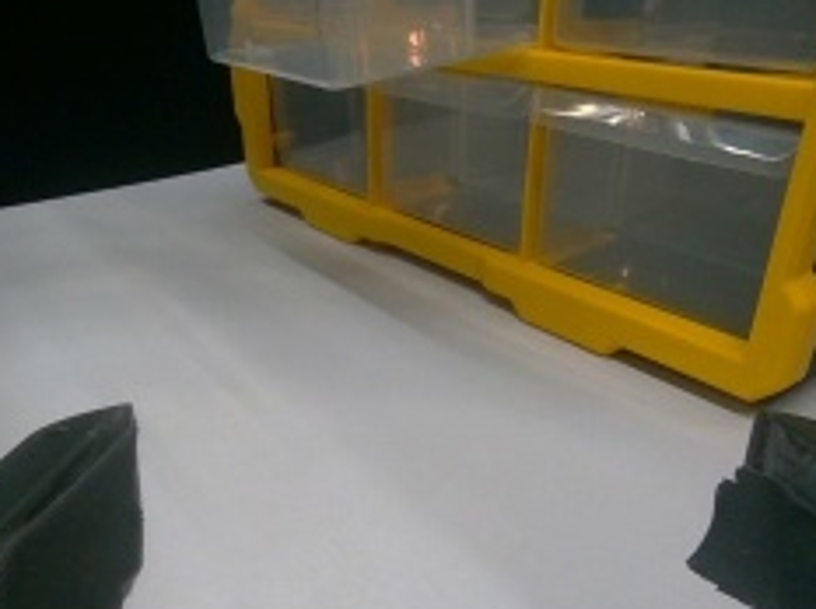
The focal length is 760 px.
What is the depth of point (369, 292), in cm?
40.8
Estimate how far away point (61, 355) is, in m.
0.36
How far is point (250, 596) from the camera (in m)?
0.23
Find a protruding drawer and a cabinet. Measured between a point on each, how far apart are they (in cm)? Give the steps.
Protruding drawer: pixel (372, 33), depth ≈ 28.1 cm
Cabinet: pixel (670, 341), depth ≈ 30.5 cm
Gap across the image ≈ 16.4 cm
Depth gap = 30.5 - 28.1 = 2.4 cm
Total distance = sqrt(gap across the image^2 + depth gap^2) = sqrt(16.4^2 + 2.4^2) = 16.6 cm
